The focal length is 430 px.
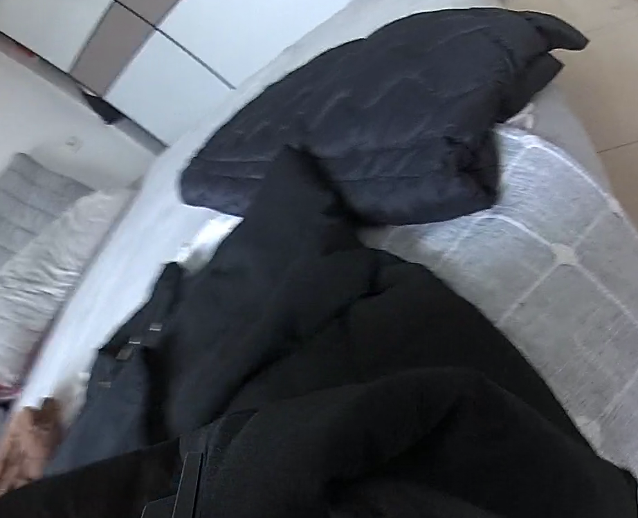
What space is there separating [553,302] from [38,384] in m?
1.29

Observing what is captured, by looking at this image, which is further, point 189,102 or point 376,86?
point 189,102

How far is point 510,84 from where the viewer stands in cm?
26.0

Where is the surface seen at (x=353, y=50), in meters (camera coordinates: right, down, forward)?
(0.053, -0.256, 0.478)

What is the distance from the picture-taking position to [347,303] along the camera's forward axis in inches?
10.89

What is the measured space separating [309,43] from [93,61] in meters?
1.78

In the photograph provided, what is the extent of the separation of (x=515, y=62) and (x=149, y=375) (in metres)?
0.42

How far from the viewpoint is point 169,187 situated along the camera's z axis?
1128 millimetres

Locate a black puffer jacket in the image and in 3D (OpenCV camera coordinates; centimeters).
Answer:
[397,124], at (6.1, -10.1, 30.5)

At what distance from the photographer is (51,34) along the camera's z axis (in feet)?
6.38

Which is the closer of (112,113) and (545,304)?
(545,304)

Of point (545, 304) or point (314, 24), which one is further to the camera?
point (314, 24)

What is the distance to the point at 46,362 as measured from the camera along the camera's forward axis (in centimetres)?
109.4

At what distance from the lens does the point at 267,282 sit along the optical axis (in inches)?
14.05

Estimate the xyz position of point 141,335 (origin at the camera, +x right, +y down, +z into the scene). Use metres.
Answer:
(-0.237, 0.099, 0.531)

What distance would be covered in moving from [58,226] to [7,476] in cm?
115.0

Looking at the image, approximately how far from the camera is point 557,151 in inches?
9.92

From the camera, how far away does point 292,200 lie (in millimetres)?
382
